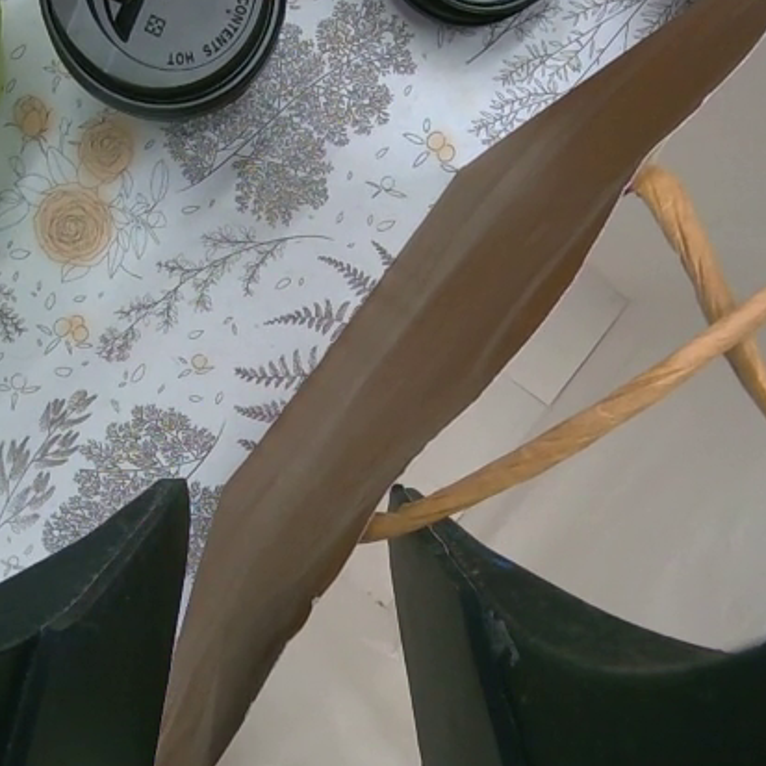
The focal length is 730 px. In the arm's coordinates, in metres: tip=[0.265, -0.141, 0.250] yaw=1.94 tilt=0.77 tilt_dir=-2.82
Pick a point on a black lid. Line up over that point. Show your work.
Black lid: at (165, 39)
Where the gripper would land: (273, 399)
Gap right in the image ≈ -0.041 m
Gap up in the image ≈ 0.139 m
Image right, in the arm's axes = (cos(yaw), sin(yaw)) = (cos(1.94), sin(1.94)) = (-0.361, 0.933)
Image up, in the arm's axes = (-sin(yaw), cos(yaw)) = (-0.933, -0.361)
Move = gap right · image right + gap up · image up = -0.041 · (-0.361, 0.933) + 0.139 · (-0.933, -0.361) = (-0.115, -0.088) m
Goal = tip + move = (0.265, -0.141) + (-0.115, -0.088) = (0.150, -0.229) m
Length of the move = √((-0.115)² + (-0.088)²) = 0.145 m
Lined up to begin with (within 0.02 m)? 0.145 ≥ 0.02, so no
